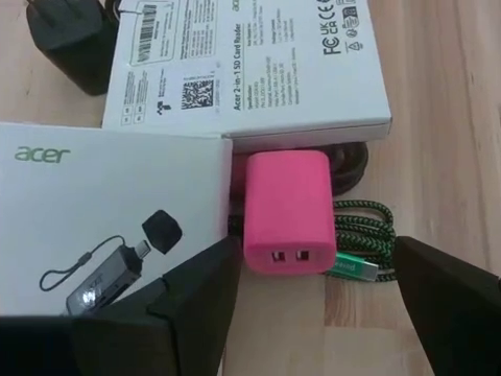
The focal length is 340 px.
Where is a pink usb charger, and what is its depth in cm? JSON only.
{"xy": [287, 226], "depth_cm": 11.4}
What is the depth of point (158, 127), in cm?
13.0
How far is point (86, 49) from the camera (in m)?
0.15
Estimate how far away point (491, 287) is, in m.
0.07
